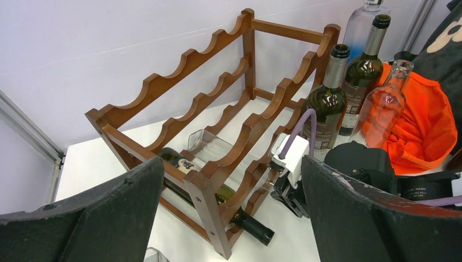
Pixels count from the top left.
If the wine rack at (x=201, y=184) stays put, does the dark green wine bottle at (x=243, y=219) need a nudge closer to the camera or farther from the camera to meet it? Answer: Closer.
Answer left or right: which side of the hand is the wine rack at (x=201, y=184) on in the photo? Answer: Left.
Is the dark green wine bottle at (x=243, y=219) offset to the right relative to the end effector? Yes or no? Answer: Yes.
